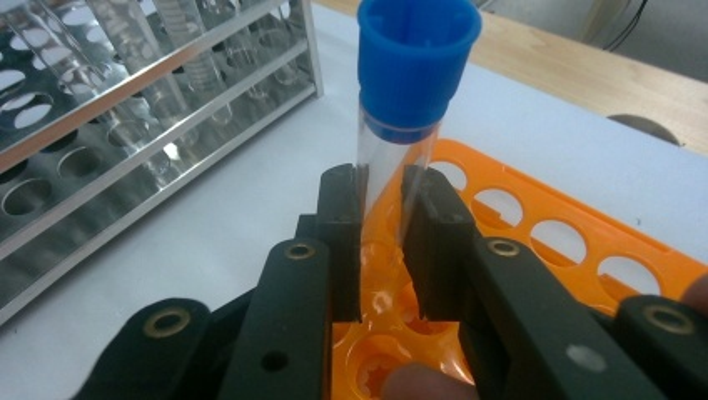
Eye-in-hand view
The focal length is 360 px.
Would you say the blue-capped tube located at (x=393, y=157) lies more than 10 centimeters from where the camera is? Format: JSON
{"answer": false}
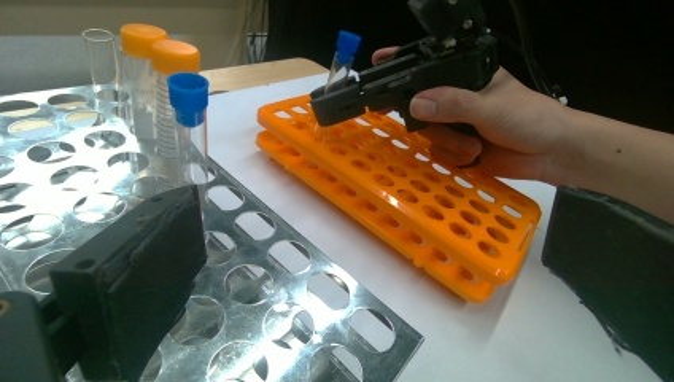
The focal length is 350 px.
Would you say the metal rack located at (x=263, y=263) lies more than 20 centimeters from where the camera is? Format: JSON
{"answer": false}
